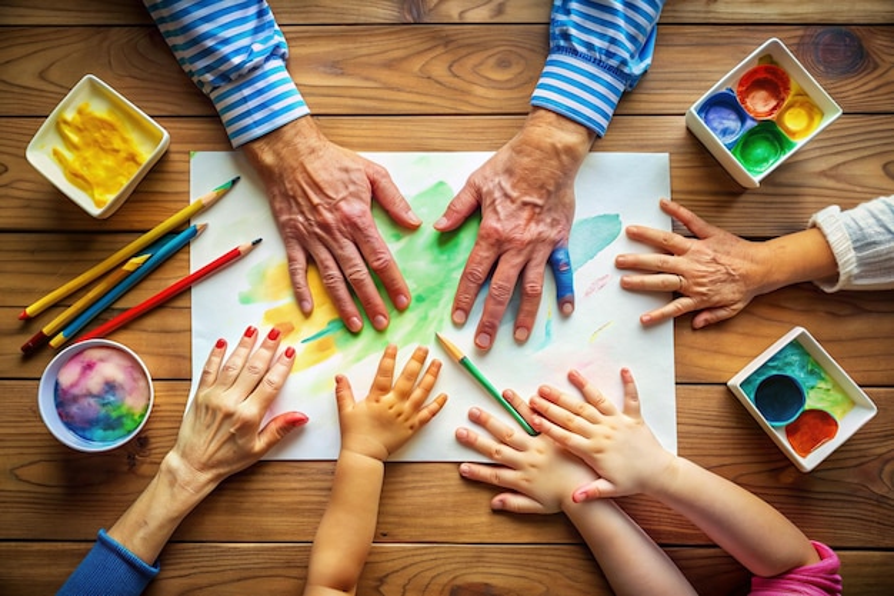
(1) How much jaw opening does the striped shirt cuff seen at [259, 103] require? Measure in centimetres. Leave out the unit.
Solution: 6.8
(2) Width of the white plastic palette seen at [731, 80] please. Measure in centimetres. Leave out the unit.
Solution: 8.5
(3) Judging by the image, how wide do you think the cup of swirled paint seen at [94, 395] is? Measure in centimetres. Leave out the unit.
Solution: 9.3
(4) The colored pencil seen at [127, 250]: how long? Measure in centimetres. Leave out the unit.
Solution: 21.5
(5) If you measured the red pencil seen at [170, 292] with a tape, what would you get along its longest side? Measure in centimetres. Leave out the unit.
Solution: 17.6
